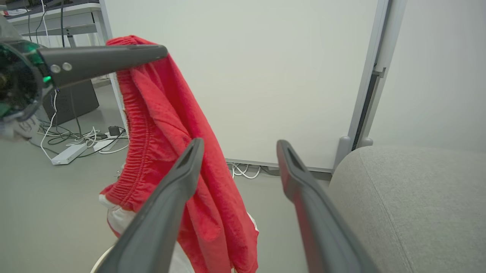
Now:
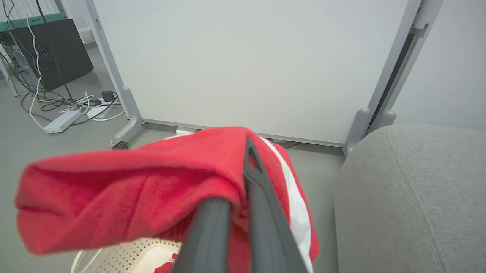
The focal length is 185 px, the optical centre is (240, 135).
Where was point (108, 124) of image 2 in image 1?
[113, 156]
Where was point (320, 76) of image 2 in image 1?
[305, 110]
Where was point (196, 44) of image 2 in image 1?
[201, 86]
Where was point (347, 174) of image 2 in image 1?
[333, 190]
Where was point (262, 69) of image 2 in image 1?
[256, 105]
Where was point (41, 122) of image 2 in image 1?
[49, 154]
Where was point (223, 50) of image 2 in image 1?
[224, 90]
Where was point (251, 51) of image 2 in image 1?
[247, 91]
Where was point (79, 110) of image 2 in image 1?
[85, 143]
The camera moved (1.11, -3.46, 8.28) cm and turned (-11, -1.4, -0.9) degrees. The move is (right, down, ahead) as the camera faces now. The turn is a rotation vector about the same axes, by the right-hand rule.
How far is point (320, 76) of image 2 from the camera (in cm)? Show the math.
Match in image 1: (305, 110)
Lens distortion: small
Corrected for the turn = (305, 110) rotated by (11, 1.4, 0.9) degrees = (314, 73)
Shift in x = 314 - 320 = -6 px, too small to triangulate
Estimated depth ≈ 58.3 cm
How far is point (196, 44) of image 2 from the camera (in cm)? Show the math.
Match in image 1: (201, 86)
Lens distortion: small
Corrected for the turn = (201, 86) rotated by (11, 1.4, 0.9) degrees = (204, 45)
Shift in x = 204 - 196 = 8 px, too small to triangulate
Estimated depth ≈ 62.0 cm
